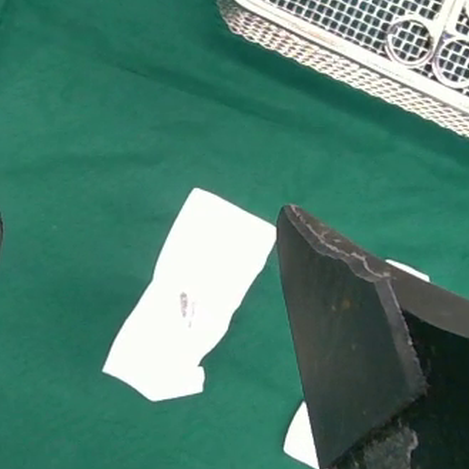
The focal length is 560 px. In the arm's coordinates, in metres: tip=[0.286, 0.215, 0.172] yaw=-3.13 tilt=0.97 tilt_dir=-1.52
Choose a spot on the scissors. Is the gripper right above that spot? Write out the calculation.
Scissors: at (442, 33)
Spot straight below the gripper: (162, 209)
Offset right in the image: about 0.148 m
Offset up in the image: about 0.093 m
Image right, in the arm's axes = (cos(yaw), sin(yaw)) = (cos(-3.13), sin(-3.13)) = (-1.000, -0.012)
Image up, in the arm's axes = (-sin(yaw), cos(yaw)) = (0.012, -1.000)
Move = offset right * image right + offset up * image up = 0.148 * (-1.000, -0.012) + 0.093 * (0.012, -1.000) = (-0.147, -0.095) m
New position = tip + move = (0.286, 0.215) + (-0.147, -0.095) = (0.139, 0.120) m
Length of the move = sqrt((-0.147)^2 + (-0.095)^2) = 0.175 m
Lined up (within 0.02 m)? 0.175 >= 0.02, so no
